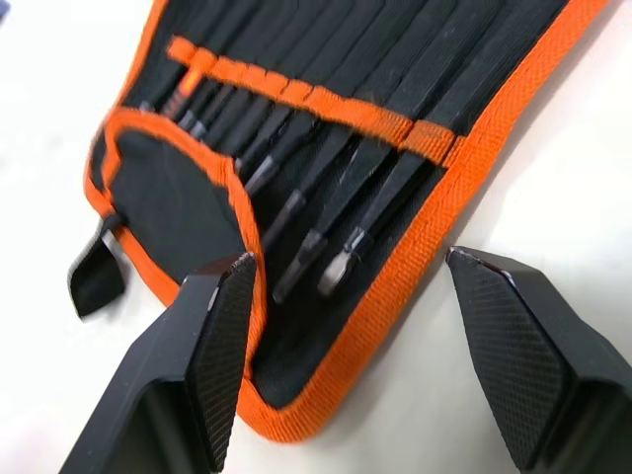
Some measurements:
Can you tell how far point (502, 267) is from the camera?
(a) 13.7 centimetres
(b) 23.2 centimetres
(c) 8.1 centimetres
c

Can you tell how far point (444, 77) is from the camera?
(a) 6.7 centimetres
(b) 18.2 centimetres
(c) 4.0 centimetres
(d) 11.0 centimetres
d

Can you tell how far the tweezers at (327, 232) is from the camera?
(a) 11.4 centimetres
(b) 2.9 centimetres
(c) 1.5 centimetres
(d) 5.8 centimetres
a

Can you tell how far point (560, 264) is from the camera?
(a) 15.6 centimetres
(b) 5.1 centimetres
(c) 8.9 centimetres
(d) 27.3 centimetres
c

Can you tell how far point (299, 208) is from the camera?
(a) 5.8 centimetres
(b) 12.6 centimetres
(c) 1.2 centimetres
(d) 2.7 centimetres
b

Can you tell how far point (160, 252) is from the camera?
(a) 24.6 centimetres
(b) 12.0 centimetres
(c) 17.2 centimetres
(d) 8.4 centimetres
c

